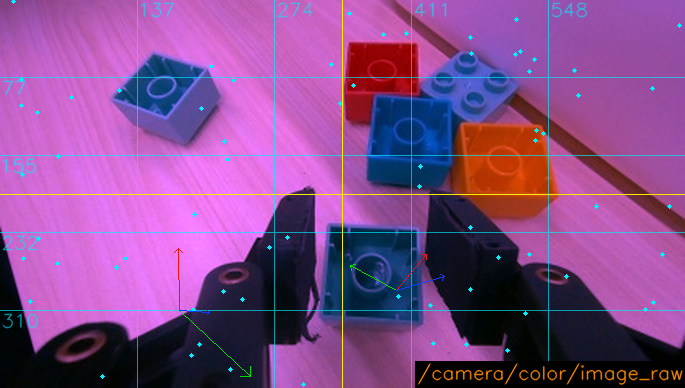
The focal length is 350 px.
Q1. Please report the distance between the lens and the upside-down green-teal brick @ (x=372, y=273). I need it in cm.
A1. About 10.0 centimeters

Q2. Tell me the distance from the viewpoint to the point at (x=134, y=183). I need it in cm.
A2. About 15.8 centimeters

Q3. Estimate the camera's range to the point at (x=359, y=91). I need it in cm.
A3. About 14.6 centimeters

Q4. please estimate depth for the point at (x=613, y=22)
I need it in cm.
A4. About 10.8 centimeters

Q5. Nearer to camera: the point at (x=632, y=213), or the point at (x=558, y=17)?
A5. The point at (x=558, y=17)

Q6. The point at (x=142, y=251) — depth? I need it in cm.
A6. About 14.3 centimeters

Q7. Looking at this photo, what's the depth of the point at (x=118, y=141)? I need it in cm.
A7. About 16.9 centimeters

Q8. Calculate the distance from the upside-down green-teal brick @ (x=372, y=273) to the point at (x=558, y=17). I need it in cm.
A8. About 11.0 centimeters

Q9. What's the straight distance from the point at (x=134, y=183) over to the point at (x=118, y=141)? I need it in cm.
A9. About 2.8 centimeters

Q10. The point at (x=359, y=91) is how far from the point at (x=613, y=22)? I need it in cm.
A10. About 8.7 centimeters

